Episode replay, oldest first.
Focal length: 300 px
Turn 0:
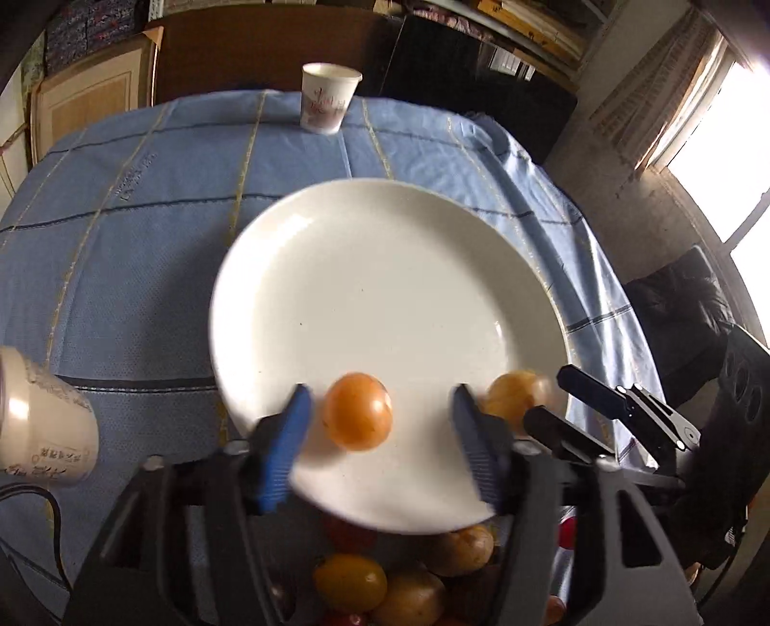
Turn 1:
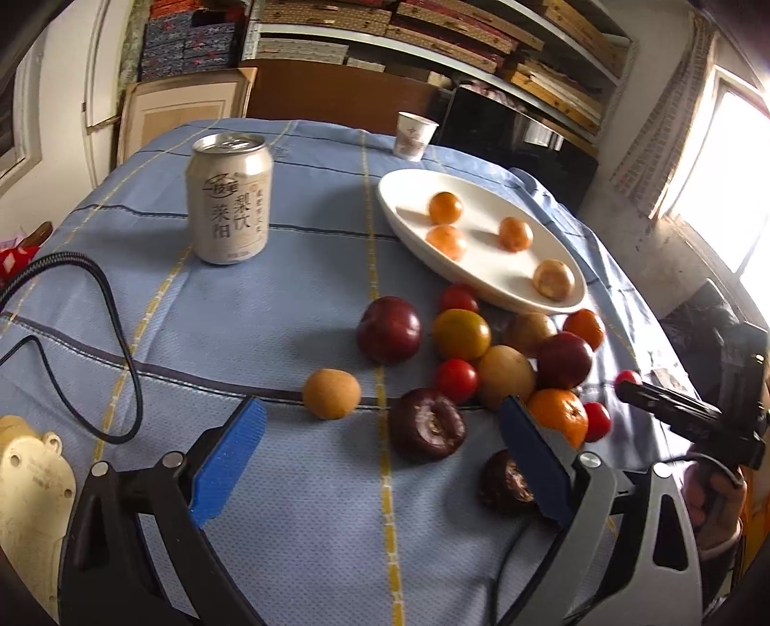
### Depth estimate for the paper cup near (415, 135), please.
about 453 millimetres

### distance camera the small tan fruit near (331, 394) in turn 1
about 137 millimetres

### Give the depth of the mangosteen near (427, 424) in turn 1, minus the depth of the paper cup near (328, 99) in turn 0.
-129 millimetres

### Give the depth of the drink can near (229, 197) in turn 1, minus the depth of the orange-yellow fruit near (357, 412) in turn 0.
32 millimetres

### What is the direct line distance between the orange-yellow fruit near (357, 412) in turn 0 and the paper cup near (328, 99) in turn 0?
about 331 millimetres

